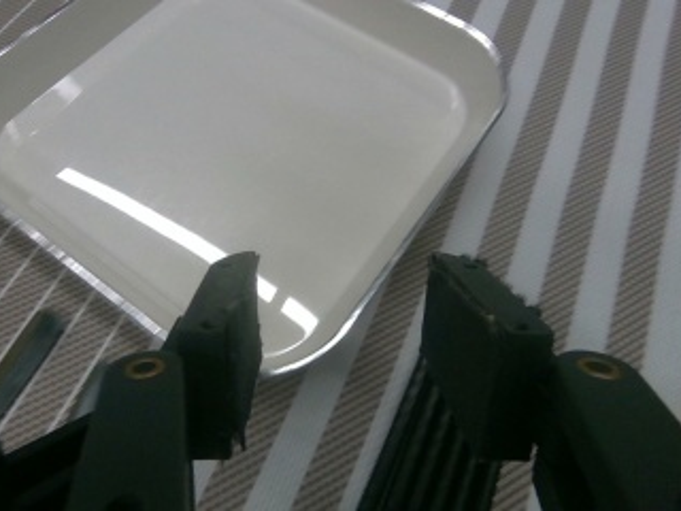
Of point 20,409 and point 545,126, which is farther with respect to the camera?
point 545,126

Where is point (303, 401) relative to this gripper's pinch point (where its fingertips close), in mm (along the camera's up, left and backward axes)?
(-35, 10, -19)

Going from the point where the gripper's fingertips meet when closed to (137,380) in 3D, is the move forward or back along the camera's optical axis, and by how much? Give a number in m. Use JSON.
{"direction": "back", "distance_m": 0.049}

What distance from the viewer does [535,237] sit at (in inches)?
6.41

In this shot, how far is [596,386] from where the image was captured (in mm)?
65

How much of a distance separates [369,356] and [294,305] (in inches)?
1.07

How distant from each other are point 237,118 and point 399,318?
9.4 cm

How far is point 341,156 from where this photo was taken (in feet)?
0.550

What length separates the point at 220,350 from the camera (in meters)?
0.070

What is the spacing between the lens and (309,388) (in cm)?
13.3

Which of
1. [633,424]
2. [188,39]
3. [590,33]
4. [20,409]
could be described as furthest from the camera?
[590,33]

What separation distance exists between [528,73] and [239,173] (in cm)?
12.5

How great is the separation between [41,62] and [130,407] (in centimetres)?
16.9

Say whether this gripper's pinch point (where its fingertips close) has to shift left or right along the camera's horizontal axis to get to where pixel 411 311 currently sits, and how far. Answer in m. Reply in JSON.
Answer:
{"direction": "right", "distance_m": 0.023}

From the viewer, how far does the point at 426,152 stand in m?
0.172

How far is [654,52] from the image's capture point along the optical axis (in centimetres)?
20.6

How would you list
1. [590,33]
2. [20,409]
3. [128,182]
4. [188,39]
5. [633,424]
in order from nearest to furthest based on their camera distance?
[633,424] → [20,409] → [128,182] → [188,39] → [590,33]

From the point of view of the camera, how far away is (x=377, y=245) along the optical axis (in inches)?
6.09

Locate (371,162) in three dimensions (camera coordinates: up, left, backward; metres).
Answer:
(0.033, -0.011, -0.168)

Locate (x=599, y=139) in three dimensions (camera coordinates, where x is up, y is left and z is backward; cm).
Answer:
(4.4, -9.7, -18.3)

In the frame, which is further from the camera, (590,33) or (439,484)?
(590,33)

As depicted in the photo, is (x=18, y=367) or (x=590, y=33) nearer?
(x=18, y=367)

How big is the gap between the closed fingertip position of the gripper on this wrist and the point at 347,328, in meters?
0.023

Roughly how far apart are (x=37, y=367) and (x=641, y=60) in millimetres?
253

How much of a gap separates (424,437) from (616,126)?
142 mm

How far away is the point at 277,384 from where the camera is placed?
0.133 metres

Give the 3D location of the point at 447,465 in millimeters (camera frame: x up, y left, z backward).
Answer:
(-57, -29, -128)
